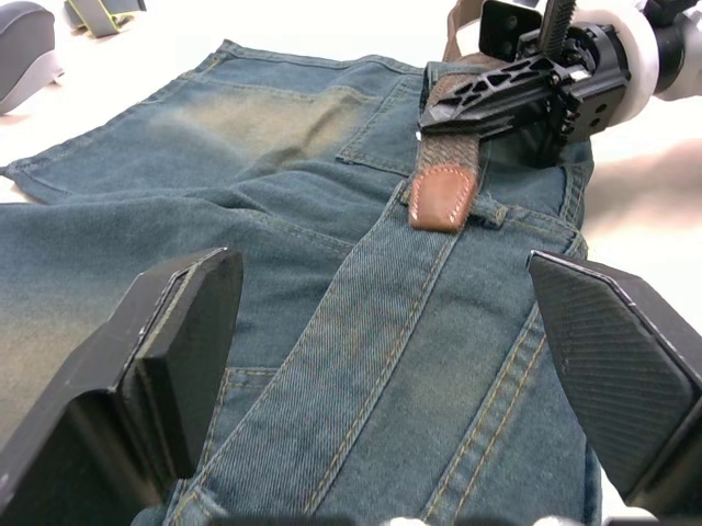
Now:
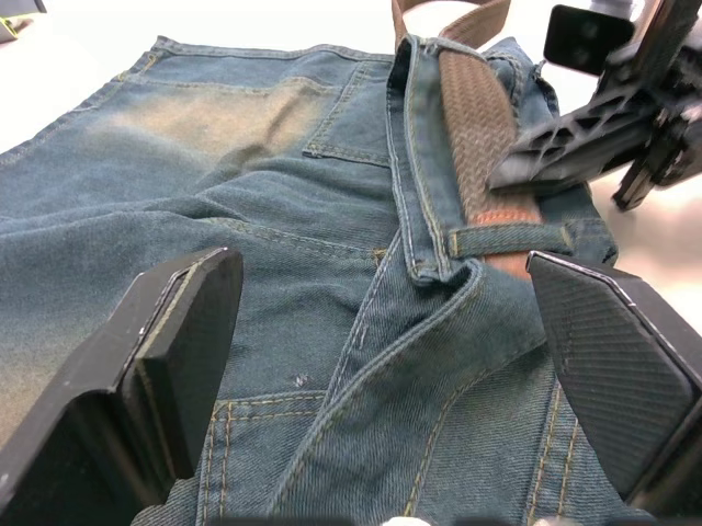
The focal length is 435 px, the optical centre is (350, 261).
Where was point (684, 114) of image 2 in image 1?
moved
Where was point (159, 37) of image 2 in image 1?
[225, 41]
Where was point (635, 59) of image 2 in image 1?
moved
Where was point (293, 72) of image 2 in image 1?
[339, 81]
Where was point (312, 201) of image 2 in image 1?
[334, 202]
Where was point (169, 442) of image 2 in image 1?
on the gripper
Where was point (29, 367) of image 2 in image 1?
[72, 317]
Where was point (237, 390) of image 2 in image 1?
[237, 361]
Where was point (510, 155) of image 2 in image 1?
moved
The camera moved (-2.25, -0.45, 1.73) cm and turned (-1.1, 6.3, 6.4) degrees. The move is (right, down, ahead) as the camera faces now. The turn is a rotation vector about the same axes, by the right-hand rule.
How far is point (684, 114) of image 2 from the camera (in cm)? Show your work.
In image 1: it moved, so can't triangulate
Depth: about 17.2 cm
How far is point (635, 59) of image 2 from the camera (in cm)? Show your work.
In image 1: it moved, so can't triangulate
Depth: about 18.2 cm
